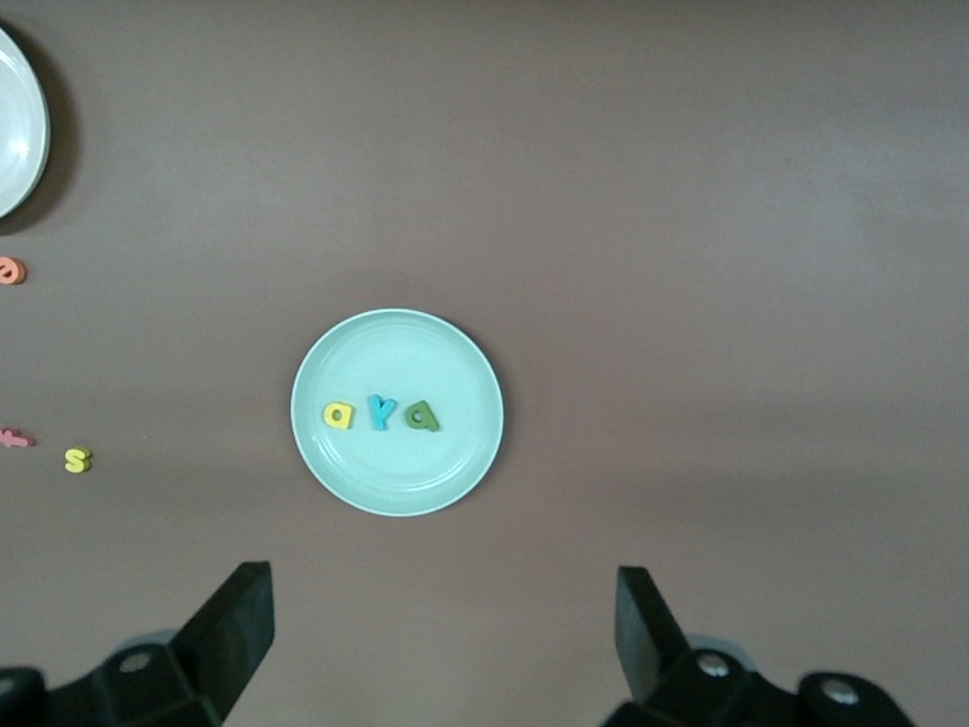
**Fingertips to the blue plate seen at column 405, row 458: how far in centimetres? Leave out the unit.**
41.4

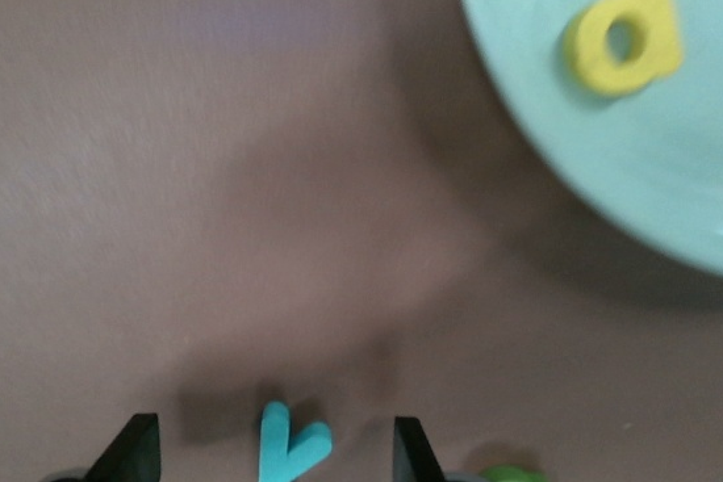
**Fingertips to the blue plate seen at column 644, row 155: how far in centimetres? Leave out the unit.**
13.5

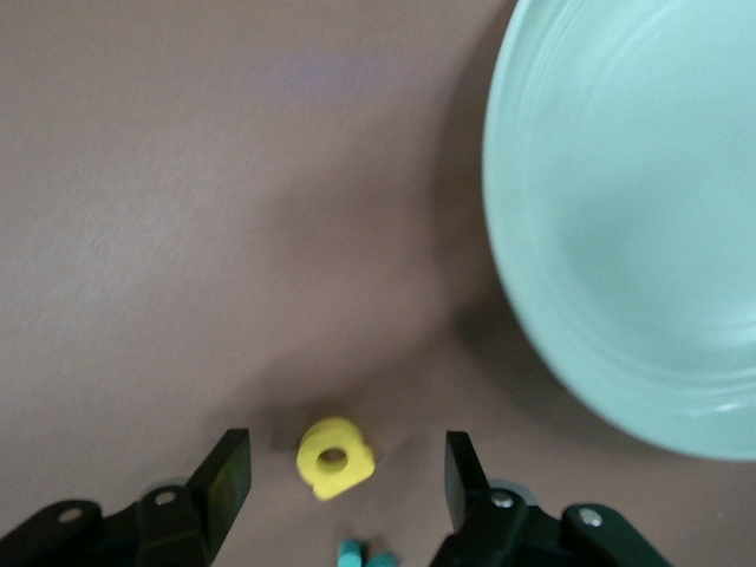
**Fingertips to the blue plate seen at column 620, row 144: how far in centimetres? Leave out the unit.**
14.2

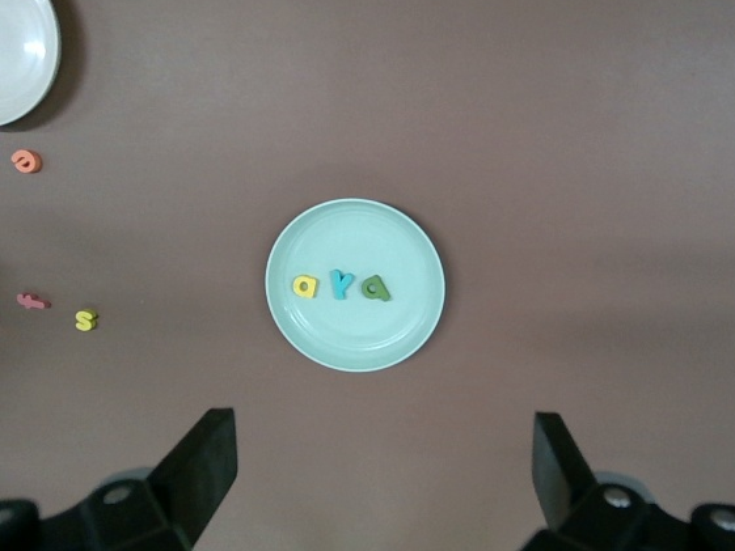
**Fingertips to the blue plate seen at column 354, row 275: how far in centimetres? Leave out the unit.**
41.7

